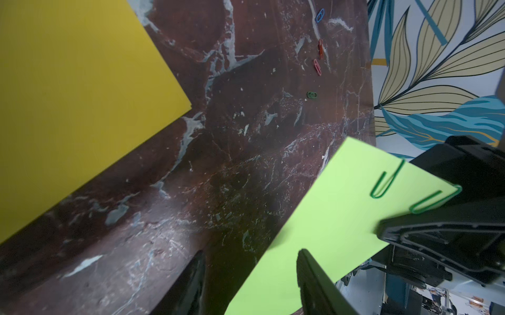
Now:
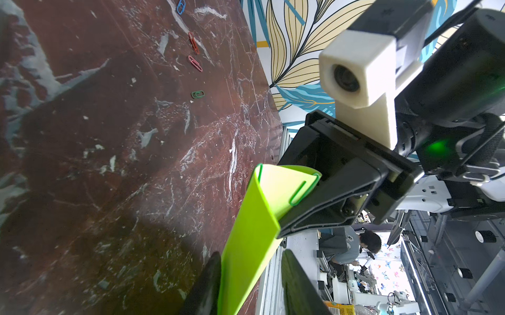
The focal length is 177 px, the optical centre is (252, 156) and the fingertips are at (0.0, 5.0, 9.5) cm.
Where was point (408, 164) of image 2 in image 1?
out of view
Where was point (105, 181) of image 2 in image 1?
[239, 140]
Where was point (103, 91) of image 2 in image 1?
[255, 73]
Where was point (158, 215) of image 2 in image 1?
[259, 185]
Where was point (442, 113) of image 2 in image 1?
out of view
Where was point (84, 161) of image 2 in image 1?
[233, 120]
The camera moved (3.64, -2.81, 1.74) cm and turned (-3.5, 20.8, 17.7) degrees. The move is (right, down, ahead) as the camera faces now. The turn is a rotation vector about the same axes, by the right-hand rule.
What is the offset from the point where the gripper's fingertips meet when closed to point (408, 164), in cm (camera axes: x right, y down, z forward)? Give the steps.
Same point in image 1: out of view, so can't triangulate
Estimated depth ≈ 12.6 cm
Right of the camera = (x − centre x) × depth ÷ focal length = (408 − 252) × 12.6 ÷ 177 = 11.1 cm
Down from the camera = (y − centre y) × depth ÷ focal length = (164 − 156) × 12.6 ÷ 177 = 0.6 cm
Offset = (right, down, depth) − fingertips = (11.1, 0.6, 12.6) − (0.0, 5.0, 9.5) = (11.1, -4.4, 3.1) cm
Between the fingers? no
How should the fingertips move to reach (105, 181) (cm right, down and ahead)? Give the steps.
Same point in image 1: (239, 140)
Lens distortion: small
With the camera's turn undone = (239, 140) rotated by (3.5, -20.8, -17.7) degrees = (163, 143)
Disparity in x = 163 − 105 = 58 px
Pixels from centre = 163 − 252 = -89 px
Depth = (focal length × move right − pixels from centre × move ahead) ÷ disparity = (177 × 3.64 − (-89) × 1.74) ÷ 58 = (644.28 − (-154.86)) ÷ 58 = 799.14 ÷ 58 = 13.8 cm
Right of the camera ≈ -11.4 cm
Down from the camera ≈ 1.8 cm
Offset = (right, down, depth) − fingertips = (-11.4, 1.8, 13.8) − (0.0, 5.0, 9.5) = (-11.4, -3.2, 4.3) cm
Between the fingers? no
